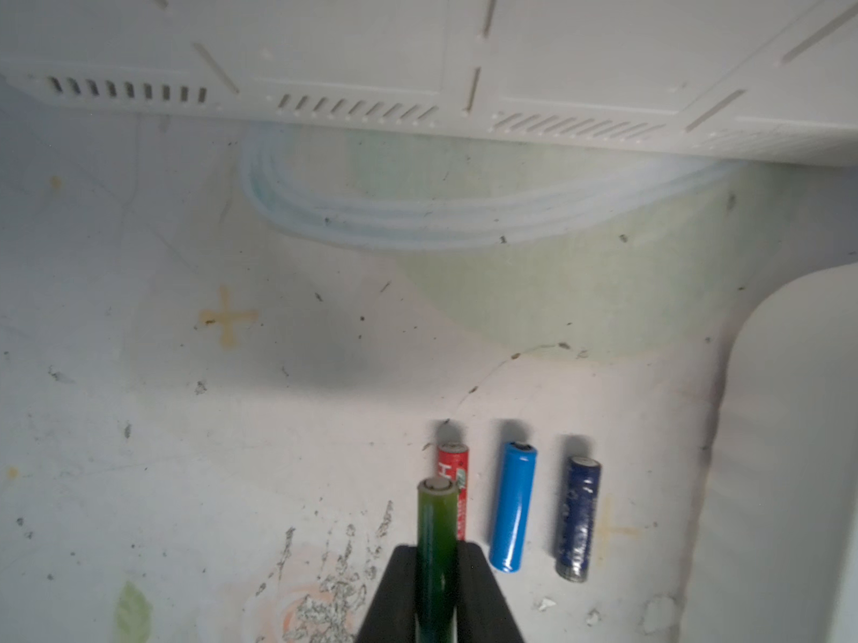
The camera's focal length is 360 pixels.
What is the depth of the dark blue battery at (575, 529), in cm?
14.2
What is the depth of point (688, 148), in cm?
14.1
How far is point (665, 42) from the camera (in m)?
0.089
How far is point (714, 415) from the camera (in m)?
0.157
